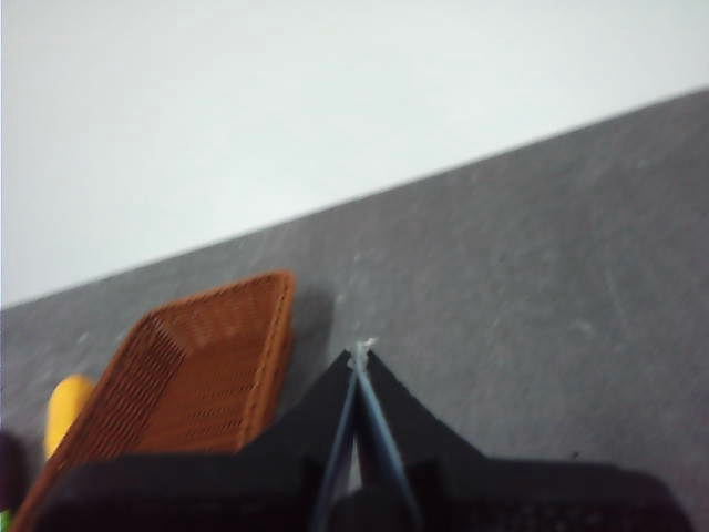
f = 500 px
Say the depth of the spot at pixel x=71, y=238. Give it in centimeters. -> The depth is 85.9 cm.
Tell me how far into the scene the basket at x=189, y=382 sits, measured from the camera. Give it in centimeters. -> It's about 52.7 cm away.
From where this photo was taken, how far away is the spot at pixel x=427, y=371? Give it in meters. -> Roughly 0.429 m from the viewpoint.
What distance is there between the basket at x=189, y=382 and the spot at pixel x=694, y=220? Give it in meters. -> It comes to 0.523 m.
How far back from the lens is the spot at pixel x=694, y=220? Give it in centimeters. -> Around 47.1 cm.
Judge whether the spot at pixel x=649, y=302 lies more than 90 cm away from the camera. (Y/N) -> N.
